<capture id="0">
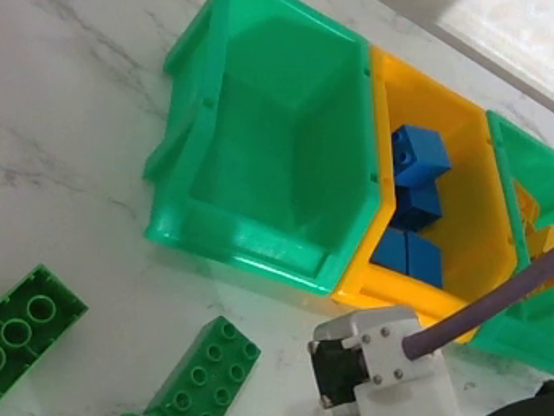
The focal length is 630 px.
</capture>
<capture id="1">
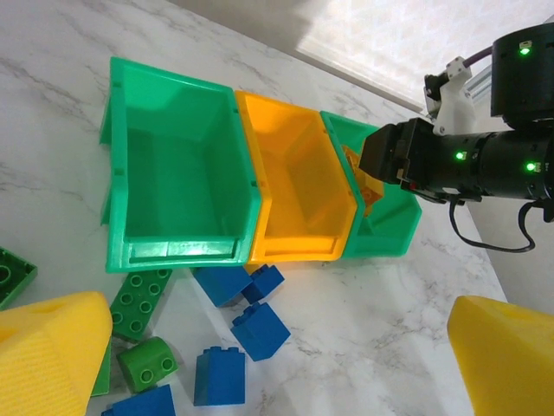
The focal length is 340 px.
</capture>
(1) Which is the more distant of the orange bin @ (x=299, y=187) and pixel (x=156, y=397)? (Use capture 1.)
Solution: The orange bin @ (x=299, y=187)
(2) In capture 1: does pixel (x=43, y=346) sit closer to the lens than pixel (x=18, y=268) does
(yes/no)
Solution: Yes
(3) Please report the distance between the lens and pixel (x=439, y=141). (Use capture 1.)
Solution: Around 31.9 cm
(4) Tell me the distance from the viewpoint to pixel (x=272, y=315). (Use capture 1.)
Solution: Around 31.4 cm
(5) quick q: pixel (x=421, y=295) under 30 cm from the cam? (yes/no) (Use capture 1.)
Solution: No
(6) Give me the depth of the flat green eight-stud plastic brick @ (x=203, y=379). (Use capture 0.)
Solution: Around 31.6 cm
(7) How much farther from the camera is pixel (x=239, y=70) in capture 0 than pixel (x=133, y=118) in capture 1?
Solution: 11.1 cm
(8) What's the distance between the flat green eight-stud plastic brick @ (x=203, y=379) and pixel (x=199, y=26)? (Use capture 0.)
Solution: Around 20.8 cm
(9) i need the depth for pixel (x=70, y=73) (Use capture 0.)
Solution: Around 38.3 cm
